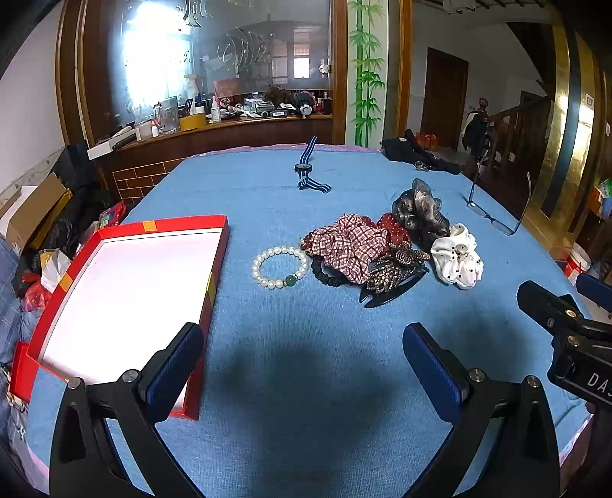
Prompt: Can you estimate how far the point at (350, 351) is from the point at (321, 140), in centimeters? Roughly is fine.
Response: About 82 centimeters.

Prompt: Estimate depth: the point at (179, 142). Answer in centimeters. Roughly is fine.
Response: About 75 centimeters.

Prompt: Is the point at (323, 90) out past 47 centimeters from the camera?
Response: Yes.

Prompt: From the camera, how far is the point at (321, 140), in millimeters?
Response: About 827 millimeters.

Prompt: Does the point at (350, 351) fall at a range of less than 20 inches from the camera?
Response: Yes.

